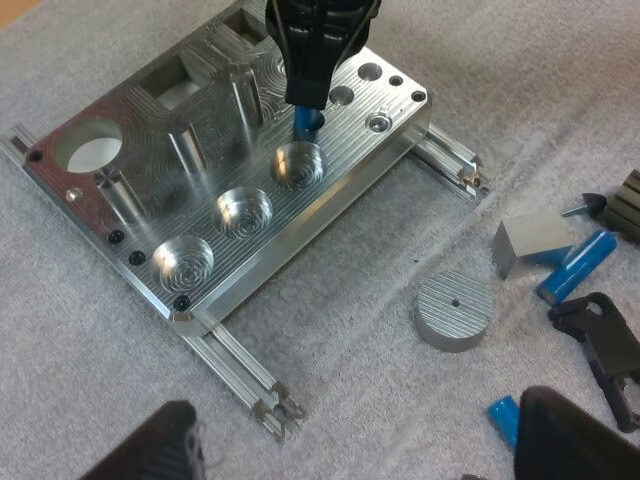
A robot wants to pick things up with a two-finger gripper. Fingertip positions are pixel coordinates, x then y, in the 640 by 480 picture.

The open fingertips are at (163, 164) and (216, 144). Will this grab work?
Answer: Yes

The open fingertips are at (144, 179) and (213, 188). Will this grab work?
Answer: No

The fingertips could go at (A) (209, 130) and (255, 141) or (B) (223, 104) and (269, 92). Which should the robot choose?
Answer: B

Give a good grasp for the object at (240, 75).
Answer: [[221, 111], [275, 98]]

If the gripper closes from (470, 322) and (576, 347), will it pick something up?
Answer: No

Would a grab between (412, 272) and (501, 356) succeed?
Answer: Yes

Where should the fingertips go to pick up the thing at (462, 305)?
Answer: [[401, 297], [502, 333]]

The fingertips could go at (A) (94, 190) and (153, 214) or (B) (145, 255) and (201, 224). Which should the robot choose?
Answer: A

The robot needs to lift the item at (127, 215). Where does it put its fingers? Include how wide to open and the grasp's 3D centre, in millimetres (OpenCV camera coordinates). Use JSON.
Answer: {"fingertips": [[97, 218], [151, 186]], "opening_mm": 40, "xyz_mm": [-135, -32, 397]}

